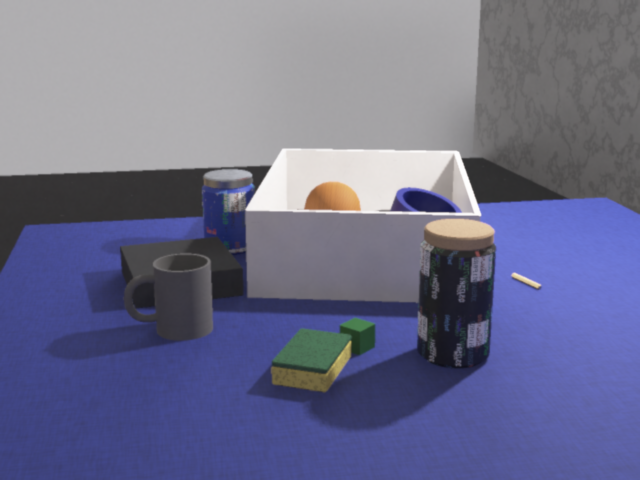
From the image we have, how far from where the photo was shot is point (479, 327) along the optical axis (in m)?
0.93

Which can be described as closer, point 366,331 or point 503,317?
point 366,331

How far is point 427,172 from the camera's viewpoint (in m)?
1.49

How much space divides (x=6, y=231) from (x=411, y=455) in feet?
13.04

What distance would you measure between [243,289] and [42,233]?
1.499ft

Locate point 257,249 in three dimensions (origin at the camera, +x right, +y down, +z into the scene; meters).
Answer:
(-0.082, 0.012, 1.133)

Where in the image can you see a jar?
[227,207]

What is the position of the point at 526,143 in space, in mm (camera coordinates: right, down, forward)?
(1298, -607, 5458)

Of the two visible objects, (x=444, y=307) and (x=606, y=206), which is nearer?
(x=444, y=307)

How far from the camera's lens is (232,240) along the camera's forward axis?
131.1 cm

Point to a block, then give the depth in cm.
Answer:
(359, 335), 97.3 cm

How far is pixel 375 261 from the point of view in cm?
112.5

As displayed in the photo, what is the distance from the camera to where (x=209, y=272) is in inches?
40.30

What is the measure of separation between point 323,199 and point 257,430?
41.3 centimetres

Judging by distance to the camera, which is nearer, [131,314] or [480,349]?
[480,349]

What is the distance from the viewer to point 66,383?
0.91 m

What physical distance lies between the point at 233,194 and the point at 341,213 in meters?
0.24

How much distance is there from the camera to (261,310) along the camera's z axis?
1.11 metres

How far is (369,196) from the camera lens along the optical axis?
4.939 ft
